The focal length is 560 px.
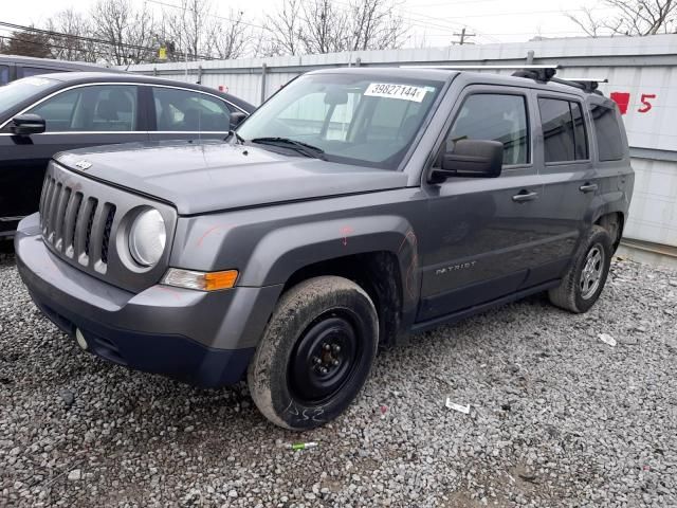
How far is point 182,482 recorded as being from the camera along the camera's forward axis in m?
2.42

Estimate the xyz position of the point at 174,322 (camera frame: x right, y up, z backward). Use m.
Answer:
(-0.66, -0.27, -2.22)

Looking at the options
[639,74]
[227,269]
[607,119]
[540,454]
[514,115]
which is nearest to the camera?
[227,269]

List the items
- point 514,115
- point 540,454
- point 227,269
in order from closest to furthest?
point 227,269 → point 540,454 → point 514,115

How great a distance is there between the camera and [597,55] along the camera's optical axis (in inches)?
321

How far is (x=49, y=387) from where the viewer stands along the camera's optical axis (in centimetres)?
301

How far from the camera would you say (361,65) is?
1135cm

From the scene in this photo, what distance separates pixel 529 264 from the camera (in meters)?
4.00

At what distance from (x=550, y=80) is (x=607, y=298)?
2.50 metres

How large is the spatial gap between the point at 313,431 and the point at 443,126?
1816mm

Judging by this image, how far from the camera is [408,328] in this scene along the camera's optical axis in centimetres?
320

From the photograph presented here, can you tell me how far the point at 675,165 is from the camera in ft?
25.7

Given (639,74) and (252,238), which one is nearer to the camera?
(252,238)

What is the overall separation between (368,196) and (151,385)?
1.61 metres

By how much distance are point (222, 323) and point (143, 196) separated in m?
0.64

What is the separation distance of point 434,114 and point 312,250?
3.98ft

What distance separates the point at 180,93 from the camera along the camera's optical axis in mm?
5746

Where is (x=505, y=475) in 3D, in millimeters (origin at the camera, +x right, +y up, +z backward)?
(819, -1089, -2729)

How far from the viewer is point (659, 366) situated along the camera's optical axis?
4188 millimetres

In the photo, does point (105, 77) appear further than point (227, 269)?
Yes

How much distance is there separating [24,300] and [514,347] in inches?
145

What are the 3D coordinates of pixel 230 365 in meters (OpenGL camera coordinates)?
(-0.47, -0.48, -2.39)
